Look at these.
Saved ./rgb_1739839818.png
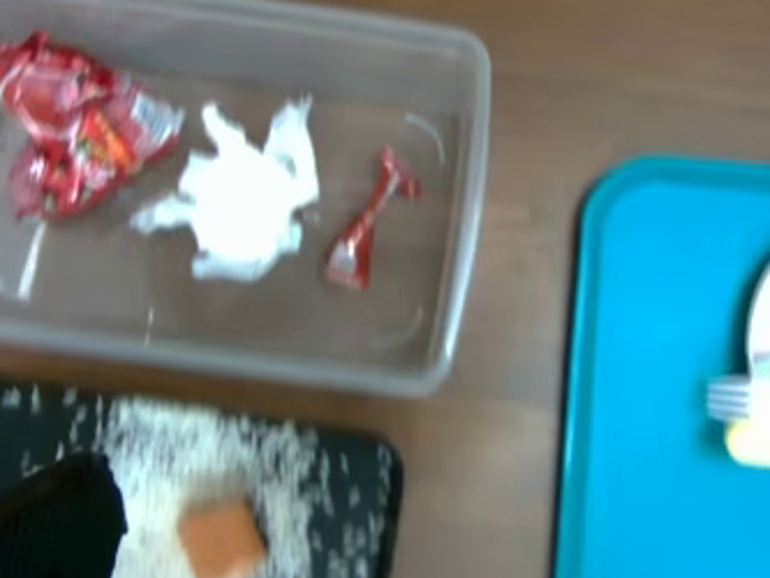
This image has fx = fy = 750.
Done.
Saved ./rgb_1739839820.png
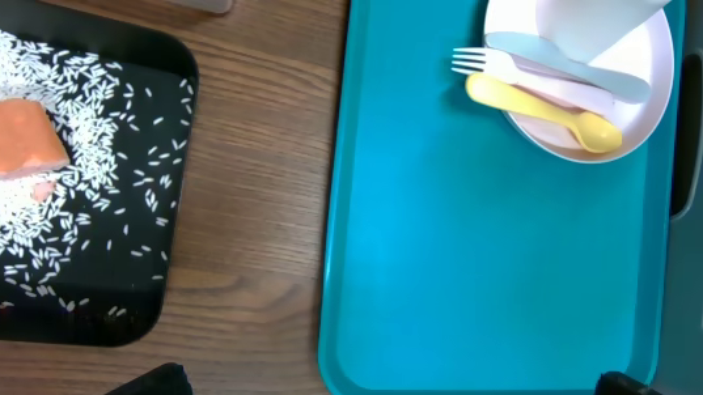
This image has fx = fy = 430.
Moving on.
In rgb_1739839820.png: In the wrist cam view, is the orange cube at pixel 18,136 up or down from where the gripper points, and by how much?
Up: 0.02 meters
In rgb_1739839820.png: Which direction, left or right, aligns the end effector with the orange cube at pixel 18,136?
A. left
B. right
A
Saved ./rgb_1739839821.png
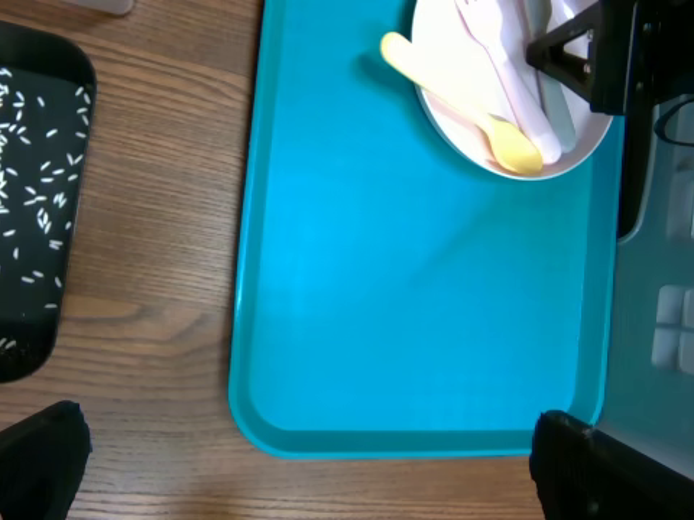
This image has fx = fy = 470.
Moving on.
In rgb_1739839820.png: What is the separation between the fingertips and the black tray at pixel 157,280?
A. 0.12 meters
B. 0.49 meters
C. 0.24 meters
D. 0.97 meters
C
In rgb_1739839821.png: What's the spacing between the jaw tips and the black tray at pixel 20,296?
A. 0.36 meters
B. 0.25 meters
B
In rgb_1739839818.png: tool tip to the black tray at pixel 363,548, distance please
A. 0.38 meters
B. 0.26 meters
A
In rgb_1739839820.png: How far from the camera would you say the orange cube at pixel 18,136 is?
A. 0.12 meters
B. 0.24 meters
B
